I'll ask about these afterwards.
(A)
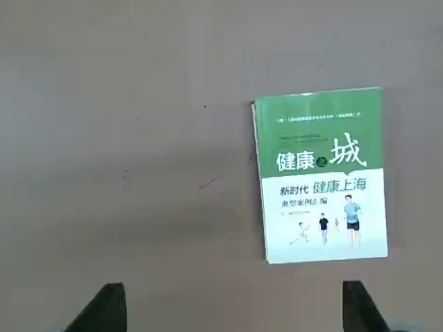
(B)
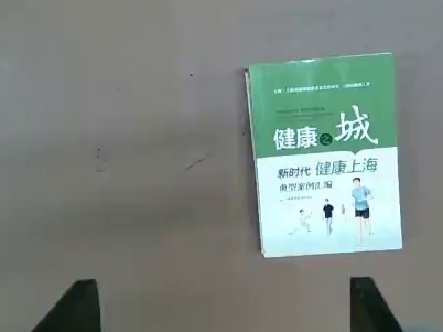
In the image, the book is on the right.
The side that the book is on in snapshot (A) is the right.
